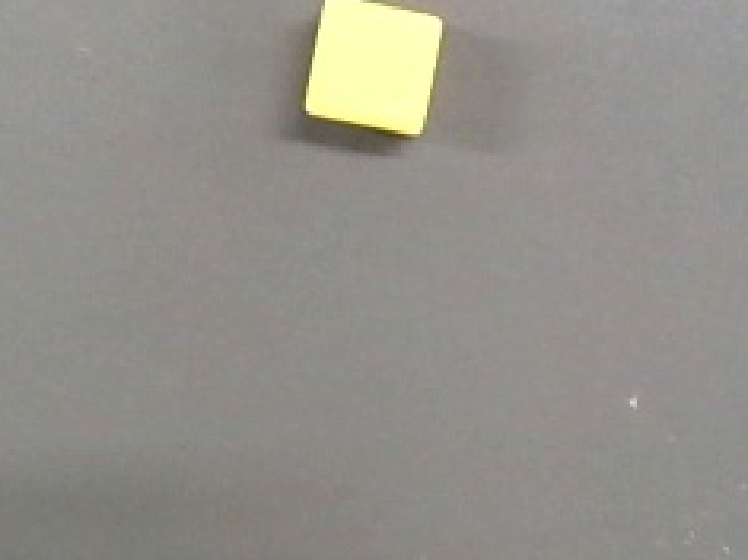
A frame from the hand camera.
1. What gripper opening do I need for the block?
Just about 0.050 m.
